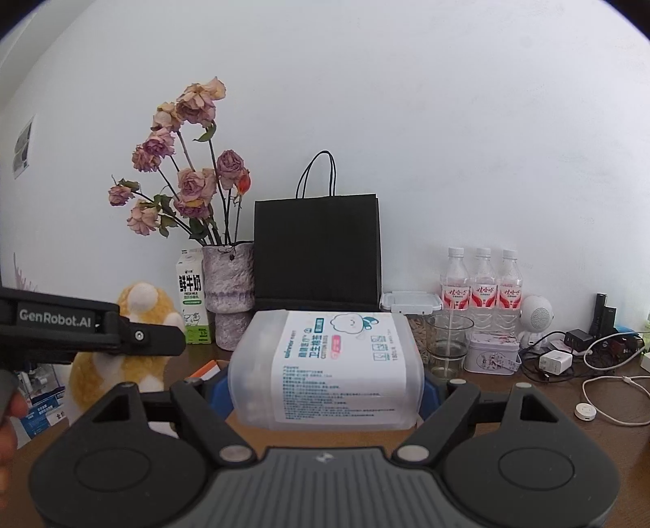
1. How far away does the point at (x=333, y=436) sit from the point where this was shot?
Roughly 37.5 cm from the viewpoint.
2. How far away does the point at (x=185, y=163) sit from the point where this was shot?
Roughly 72.4 cm from the viewpoint.
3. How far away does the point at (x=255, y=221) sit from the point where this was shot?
Roughly 60.0 cm from the viewpoint.
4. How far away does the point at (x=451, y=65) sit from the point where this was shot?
Roughly 51.3 cm from the viewpoint.
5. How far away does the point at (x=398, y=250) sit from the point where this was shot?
Roughly 64.4 cm from the viewpoint.
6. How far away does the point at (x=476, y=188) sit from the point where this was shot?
Roughly 57.1 cm from the viewpoint.
